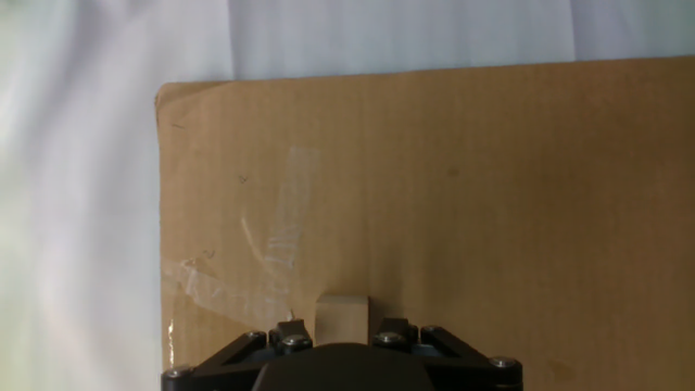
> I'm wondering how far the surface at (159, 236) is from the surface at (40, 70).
0.137 m
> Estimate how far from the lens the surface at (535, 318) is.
0.295 m
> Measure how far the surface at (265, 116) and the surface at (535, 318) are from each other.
0.207 m
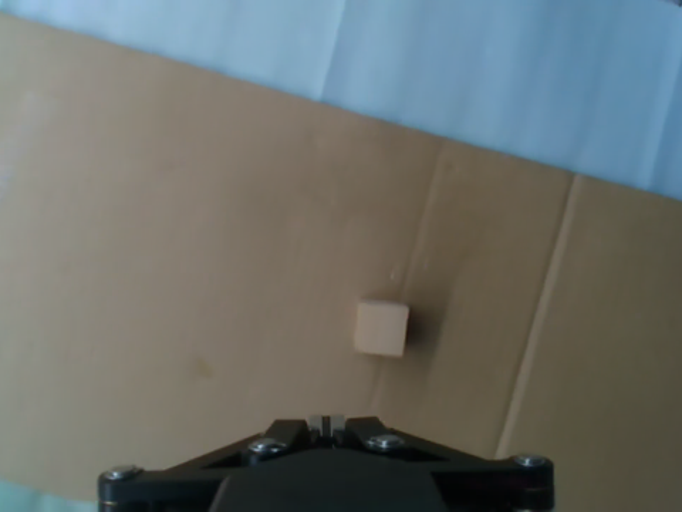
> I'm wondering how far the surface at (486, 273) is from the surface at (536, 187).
0.064 m
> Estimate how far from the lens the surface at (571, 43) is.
0.416 m
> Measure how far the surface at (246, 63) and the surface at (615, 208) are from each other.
0.257 m
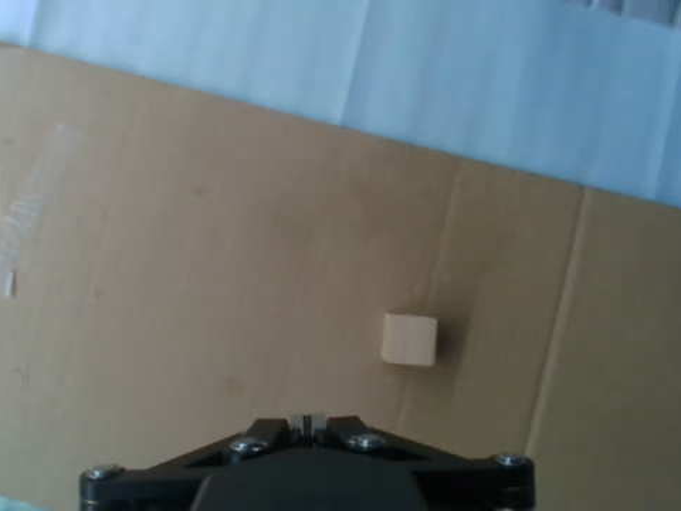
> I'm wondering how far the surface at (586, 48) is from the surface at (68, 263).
0.380 m
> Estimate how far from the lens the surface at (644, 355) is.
0.436 m
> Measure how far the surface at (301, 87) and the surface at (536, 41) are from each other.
0.165 m
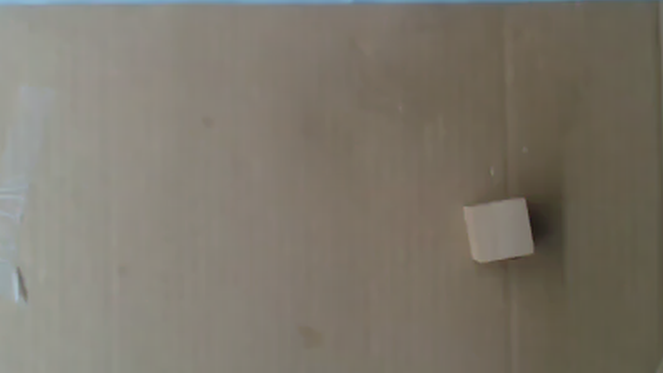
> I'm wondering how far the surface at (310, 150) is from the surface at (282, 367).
0.121 m
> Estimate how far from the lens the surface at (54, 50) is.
0.428 m
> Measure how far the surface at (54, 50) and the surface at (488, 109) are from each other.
0.243 m
